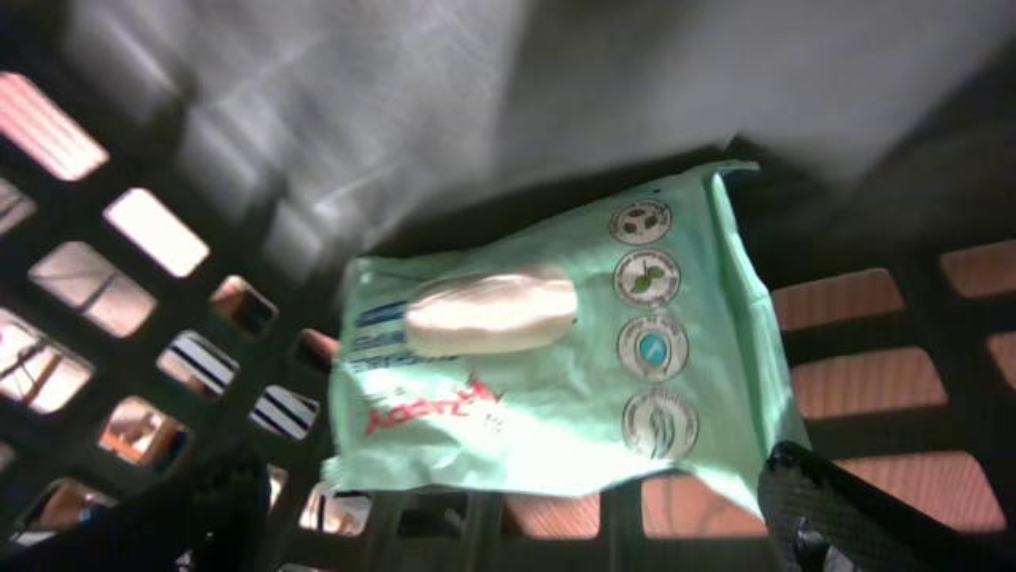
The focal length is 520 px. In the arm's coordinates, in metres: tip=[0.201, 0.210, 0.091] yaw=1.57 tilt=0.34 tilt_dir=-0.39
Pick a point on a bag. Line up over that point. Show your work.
Bag: pixel (562, 364)
Spot straight below the gripper: (521, 368)
Offset right in the image ≈ 0.009 m
Offset up in the image ≈ 0.001 m
Image right, in the arm's axes = (cos(yaw), sin(yaw)) = (cos(1.57), sin(1.57)) = (0.001, 1.000)
Image up, in the arm's axes = (-sin(yaw), cos(yaw)) = (-1.000, 0.001)
Move = offset right · image right + offset up · image up = 0.009 · (0.001, 1.000) + 0.001 · (-1.000, 0.001) = (-0.001, 0.009) m
Goal = tip + move = (0.201, 0.210) + (-0.001, 0.009) = (0.200, 0.219) m
Length of the move = √((-0.001)² + 0.009²) = 0.009 m
Lined up before the move (within 0.02 m)? 0.009 < 0.02, so yes
